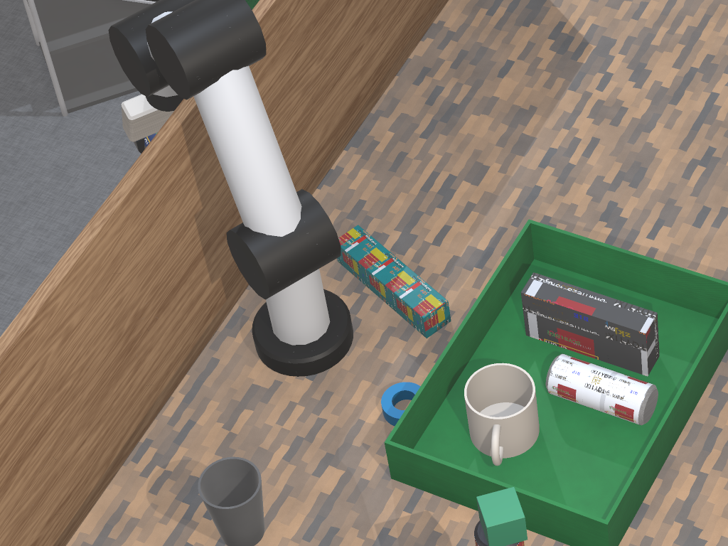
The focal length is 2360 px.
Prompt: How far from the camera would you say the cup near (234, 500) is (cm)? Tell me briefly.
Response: About 291 cm.

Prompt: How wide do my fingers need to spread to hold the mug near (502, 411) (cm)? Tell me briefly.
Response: About 9 cm, judging by the image.

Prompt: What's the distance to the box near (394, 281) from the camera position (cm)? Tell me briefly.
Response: Roughly 310 cm.

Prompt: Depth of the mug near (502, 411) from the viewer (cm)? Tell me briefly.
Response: 298 cm.

